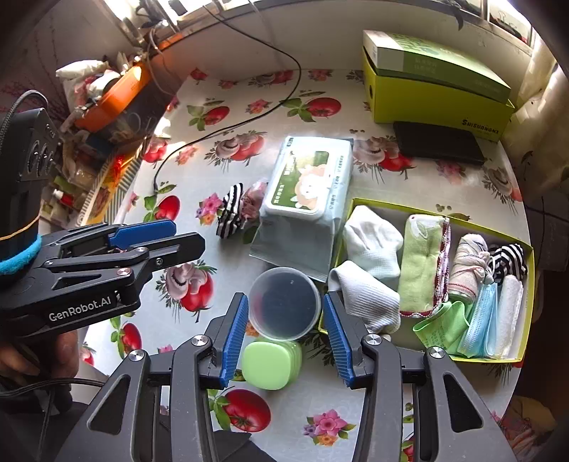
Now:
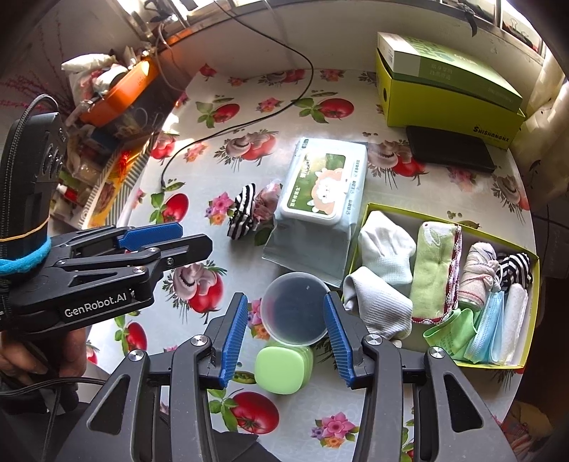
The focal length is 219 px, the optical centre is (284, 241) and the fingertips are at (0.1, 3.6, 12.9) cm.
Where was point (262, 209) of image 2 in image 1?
[249, 207]
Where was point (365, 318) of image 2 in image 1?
[350, 312]
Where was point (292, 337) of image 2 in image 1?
[280, 332]
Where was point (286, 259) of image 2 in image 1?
[273, 256]
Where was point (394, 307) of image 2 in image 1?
[380, 300]
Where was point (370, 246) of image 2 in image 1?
[355, 240]
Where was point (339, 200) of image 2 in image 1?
[322, 196]
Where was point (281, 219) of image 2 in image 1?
[266, 216]
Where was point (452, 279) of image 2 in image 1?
[441, 272]
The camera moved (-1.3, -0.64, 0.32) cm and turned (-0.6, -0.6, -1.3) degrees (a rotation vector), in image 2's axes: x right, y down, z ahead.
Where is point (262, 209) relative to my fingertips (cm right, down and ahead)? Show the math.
Match in image 1: (249, 207)
Lens distortion: small
With the camera's turn undone = (249, 207) rotated by (0.6, 0.6, 1.3) degrees = (252, 204)
Disparity in x = 252 − 262 = -10 px
Pixels from centre = 252 − 284 = -32 px
Depth = (focal length × move right − pixels from centre × move ahead) ÷ disparity = (219 × (-1.3) − (-32) × 0.32) ÷ (-10) = (-284.7 − (-10.24)) ÷ (-10) = -274.46 ÷ (-10) = 27.4 cm
Right of the camera = (x − centre x) × depth ÷ focal length = (262 − 284) × 27.4 ÷ 219 = -2.8 cm
Down from the camera = (y − centre y) × depth ÷ focal length = (209 − 241) × 27.4 ÷ 219 = -4.0 cm
Offset = (right, down, depth) − fingertips = (-2.8, -4.0, 27.4) − (0.1, 3.6, 12.9) = (-2.9, -7.6, 14.5) cm
Between the fingers? no
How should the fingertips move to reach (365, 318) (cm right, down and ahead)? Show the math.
Match in image 1: (350, 312)
Lens distortion: too large to triangulate
Estimated depth ≈ 18.4 cm
Right of the camera ≈ 7.5 cm
Down from the camera ≈ 7.1 cm
Offset = (right, down, depth) − fingertips = (7.5, 7.1, 18.4) − (0.1, 3.6, 12.9) = (7.4, 3.5, 5.5) cm
Between the fingers? no
